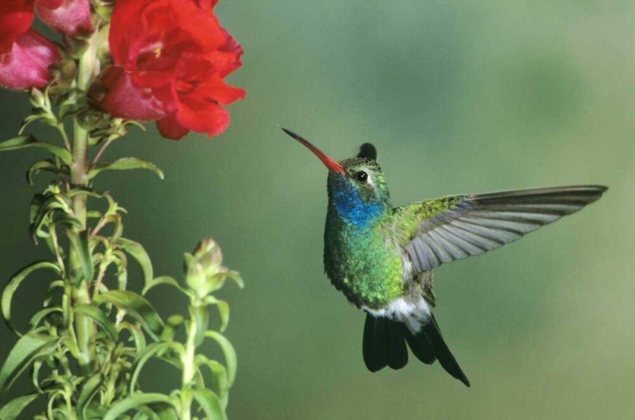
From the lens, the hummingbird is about 27.3 centimetres away.
